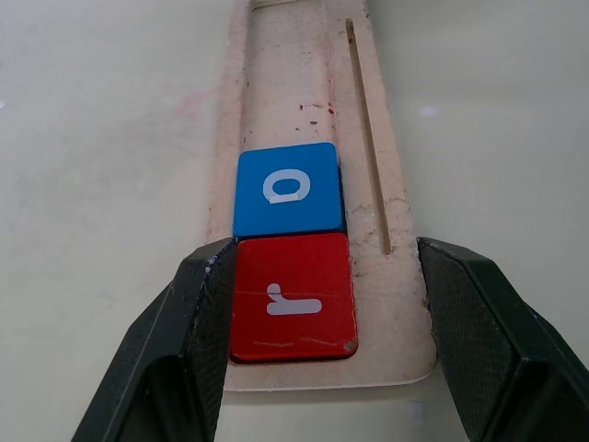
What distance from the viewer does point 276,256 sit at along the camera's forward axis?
10.2 centimetres

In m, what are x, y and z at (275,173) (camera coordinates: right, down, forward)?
(-0.005, -0.017, 0.115)

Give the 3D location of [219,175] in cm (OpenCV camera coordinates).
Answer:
(-2.4, -1.7, 11.9)

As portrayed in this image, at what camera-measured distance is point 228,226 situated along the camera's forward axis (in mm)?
115

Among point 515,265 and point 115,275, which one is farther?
point 115,275

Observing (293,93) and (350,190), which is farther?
(293,93)

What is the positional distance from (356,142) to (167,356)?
92mm

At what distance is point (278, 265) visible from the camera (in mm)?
101

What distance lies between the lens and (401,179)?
10.9 centimetres

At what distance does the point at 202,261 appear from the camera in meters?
0.081

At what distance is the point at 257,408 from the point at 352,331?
2.9 centimetres

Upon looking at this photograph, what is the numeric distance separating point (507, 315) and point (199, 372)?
0.057 meters

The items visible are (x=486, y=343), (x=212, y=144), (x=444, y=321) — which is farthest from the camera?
(x=212, y=144)

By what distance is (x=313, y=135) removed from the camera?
134 millimetres

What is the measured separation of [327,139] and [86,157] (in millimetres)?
93

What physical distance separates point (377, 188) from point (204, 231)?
0.186 ft

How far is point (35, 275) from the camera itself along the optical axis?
0.116m

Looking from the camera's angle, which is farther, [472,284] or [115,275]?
[115,275]

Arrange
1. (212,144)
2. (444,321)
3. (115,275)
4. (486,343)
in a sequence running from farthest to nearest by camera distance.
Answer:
(212,144), (115,275), (444,321), (486,343)

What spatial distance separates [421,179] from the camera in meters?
0.107

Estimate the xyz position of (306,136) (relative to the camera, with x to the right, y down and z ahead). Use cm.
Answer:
(0.5, -3.3, 13.5)

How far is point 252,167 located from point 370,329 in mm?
62

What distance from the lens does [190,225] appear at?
4.64 inches
